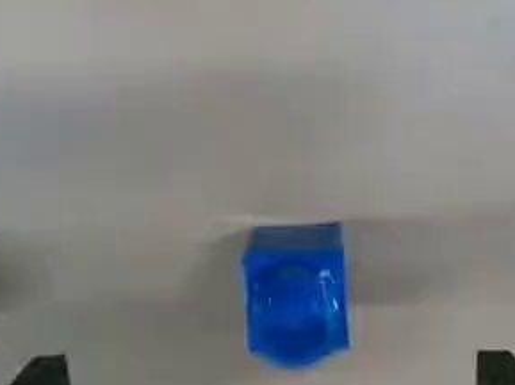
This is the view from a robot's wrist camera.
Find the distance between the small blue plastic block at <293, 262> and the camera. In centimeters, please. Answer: 22.8 cm
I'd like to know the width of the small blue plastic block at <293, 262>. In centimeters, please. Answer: 3.3 cm
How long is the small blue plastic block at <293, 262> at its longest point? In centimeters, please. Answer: 5.0 cm
